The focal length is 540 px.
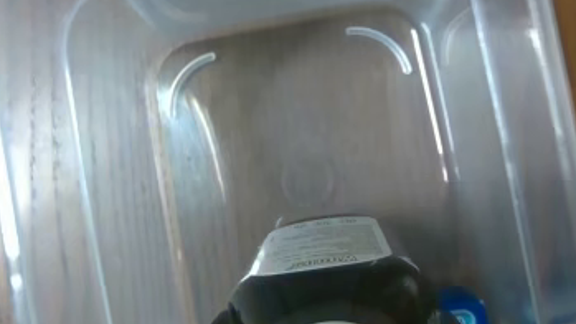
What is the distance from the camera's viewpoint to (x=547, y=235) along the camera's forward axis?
0.698 ft

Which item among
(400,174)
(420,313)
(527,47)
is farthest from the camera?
(400,174)

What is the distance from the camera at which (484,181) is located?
21.5 centimetres

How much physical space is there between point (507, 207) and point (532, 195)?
12mm

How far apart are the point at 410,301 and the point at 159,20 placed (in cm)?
17.1

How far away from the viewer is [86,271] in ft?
0.741

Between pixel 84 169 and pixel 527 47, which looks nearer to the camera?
pixel 527 47

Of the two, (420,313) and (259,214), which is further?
(259,214)

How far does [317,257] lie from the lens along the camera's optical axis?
0.350 ft

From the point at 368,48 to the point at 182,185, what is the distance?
0.095m

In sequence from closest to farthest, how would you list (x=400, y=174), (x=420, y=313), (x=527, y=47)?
1. (x=420, y=313)
2. (x=527, y=47)
3. (x=400, y=174)

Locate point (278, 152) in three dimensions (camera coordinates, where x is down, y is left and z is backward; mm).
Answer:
(-4, 3, -221)

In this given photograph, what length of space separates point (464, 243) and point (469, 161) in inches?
1.34

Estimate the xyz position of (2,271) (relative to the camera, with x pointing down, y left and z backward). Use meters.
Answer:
(0.044, 0.115, -0.228)

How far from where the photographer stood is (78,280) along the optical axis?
22.6 centimetres

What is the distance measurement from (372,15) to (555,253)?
0.409 feet

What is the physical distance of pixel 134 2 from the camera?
18.0 cm

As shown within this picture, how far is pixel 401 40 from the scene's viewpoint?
0.219 metres

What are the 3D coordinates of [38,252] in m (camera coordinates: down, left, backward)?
(0.037, 0.100, -0.227)

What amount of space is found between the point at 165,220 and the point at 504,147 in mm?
143

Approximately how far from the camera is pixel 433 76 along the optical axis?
0.217 metres

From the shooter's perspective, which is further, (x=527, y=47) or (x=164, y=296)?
(x=164, y=296)

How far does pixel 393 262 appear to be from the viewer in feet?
0.333
